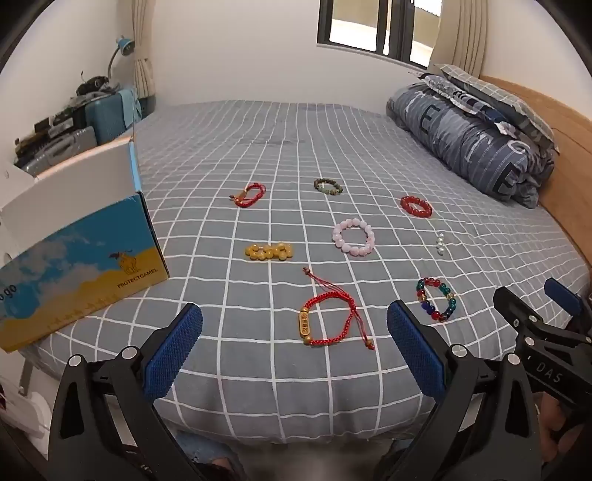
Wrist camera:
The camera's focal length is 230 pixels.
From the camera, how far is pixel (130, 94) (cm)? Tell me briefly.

The estimated depth of pixel (130, 94) from the camera is 77.2 cm.

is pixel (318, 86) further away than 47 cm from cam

yes

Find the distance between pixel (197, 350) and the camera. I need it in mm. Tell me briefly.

From the lens, pixel (197, 350) is about 179 mm away.

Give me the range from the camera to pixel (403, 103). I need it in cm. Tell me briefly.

Relative to the camera, pixel (403, 103) sits at a depth of 93.9 cm.

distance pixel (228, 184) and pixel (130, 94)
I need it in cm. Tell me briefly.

The distance separating pixel (228, 184) and pixel (130, 94) is roughly 107.0 cm.

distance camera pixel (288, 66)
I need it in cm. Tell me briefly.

The z-distance from the camera to pixel (288, 66) is 96.2 cm.

